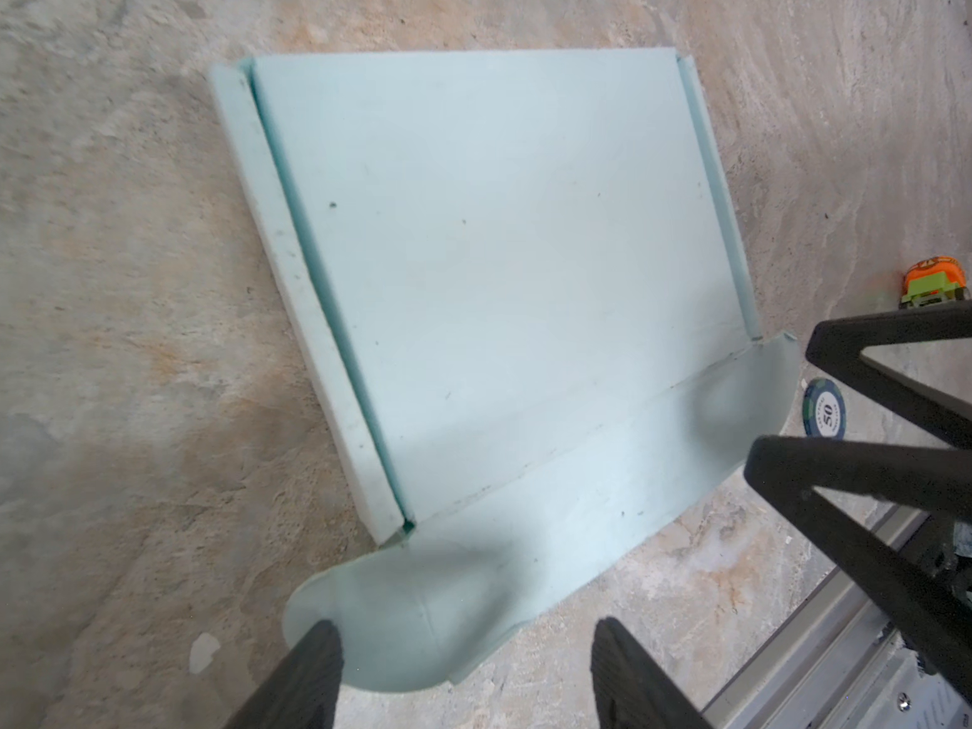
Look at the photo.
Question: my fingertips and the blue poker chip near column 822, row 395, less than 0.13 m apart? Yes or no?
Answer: no

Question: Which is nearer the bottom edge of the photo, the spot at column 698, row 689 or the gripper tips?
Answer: the spot at column 698, row 689

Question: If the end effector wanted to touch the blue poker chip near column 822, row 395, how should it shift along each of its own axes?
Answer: right: 0.213 m / down: 0.021 m / forward: 0.158 m

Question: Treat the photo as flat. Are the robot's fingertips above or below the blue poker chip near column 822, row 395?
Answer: below

